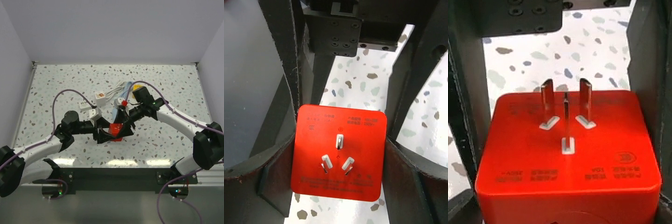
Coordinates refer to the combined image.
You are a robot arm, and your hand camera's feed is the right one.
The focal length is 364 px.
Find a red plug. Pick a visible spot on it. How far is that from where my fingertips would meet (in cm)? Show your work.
Where the fingertips would meet: at (563, 196), depth ≈ 14.8 cm
Red plug: at (569, 218), depth ≈ 12.0 cm
Forward = object depth − fingertip depth = 12.0 − 14.8 = -2.8 cm
Right of the fingertips ≈ 0.4 cm
Down from the fingertips ≈ 0.3 cm
Straight-line distance = √(forward² + right² + down²) = √((-2.8)² + 0.4² + 0.3²) = 2.8 cm
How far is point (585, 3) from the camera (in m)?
0.161
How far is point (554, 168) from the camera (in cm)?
12.0
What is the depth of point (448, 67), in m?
0.112
